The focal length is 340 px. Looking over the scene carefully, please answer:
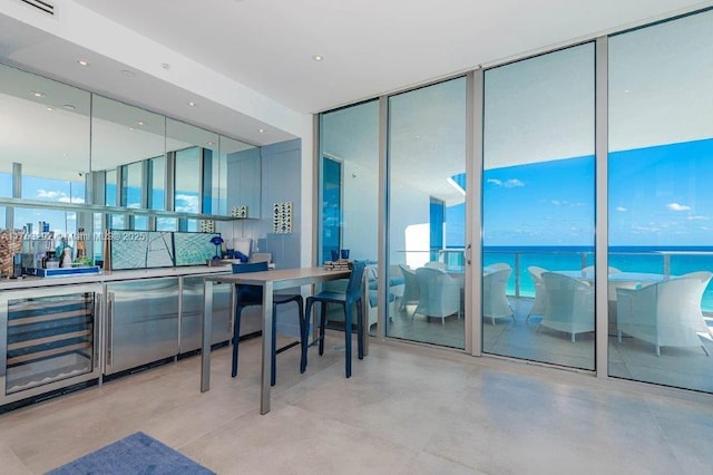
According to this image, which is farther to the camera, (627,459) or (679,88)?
(679,88)

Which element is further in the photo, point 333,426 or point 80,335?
point 80,335

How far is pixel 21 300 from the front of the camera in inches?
93.5

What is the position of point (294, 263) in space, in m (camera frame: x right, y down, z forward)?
(-0.79, 0.33, 4.32)

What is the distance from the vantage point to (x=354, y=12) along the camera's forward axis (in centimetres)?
243

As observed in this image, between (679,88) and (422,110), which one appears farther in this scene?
(422,110)

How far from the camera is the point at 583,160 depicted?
2.90 m

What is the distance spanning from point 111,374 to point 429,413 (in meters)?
2.60

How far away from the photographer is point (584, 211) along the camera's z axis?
2.89 meters

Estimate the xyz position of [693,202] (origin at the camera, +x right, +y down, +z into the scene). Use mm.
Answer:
(2490, -259, 2512)

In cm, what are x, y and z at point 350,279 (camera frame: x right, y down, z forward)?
(-5, 37, 305)

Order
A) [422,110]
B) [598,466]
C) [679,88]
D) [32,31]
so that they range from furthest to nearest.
[422,110]
[679,88]
[32,31]
[598,466]

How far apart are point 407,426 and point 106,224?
3290mm

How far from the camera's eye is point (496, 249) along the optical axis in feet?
10.8

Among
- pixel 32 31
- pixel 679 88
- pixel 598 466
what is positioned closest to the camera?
pixel 598 466

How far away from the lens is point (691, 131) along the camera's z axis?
8.29 ft

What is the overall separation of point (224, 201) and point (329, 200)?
4.23ft

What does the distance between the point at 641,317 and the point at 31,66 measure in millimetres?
5128

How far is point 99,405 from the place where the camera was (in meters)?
2.43

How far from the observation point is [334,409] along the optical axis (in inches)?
93.0

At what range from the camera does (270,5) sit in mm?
2359

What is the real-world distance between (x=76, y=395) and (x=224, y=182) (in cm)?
252

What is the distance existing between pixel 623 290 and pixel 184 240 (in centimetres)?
435
